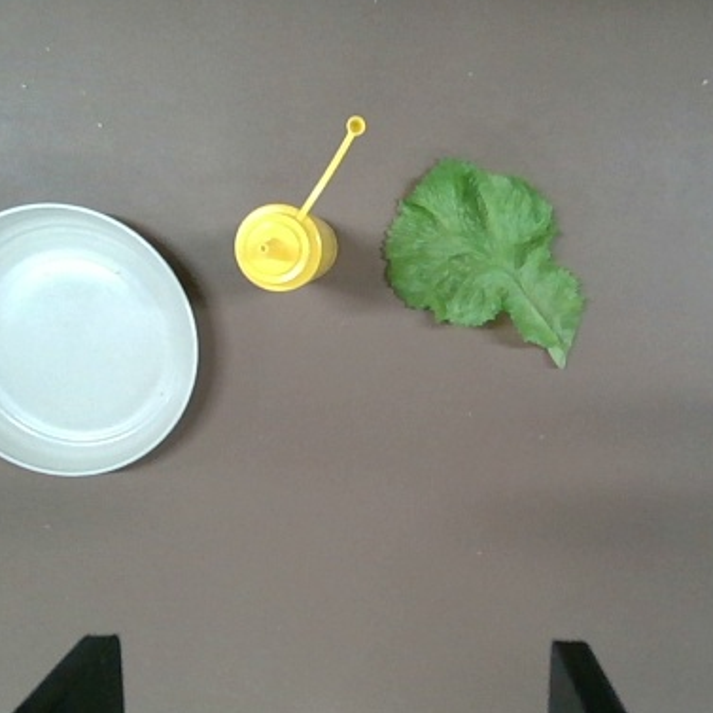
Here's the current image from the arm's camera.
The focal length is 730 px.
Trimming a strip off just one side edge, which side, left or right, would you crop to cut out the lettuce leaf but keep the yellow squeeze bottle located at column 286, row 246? right
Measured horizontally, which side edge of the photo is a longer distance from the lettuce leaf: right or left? left
